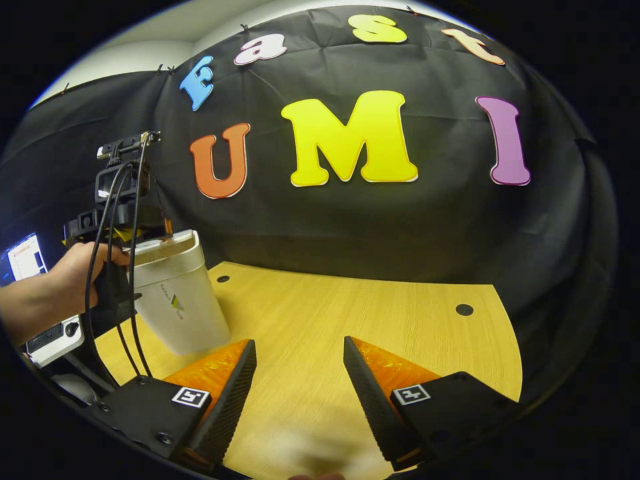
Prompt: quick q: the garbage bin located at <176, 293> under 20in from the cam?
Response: yes

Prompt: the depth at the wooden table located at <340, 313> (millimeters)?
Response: 539

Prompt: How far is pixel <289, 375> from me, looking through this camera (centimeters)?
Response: 35.1

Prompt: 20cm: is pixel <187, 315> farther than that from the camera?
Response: yes

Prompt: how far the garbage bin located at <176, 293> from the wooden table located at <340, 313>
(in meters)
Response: 0.405

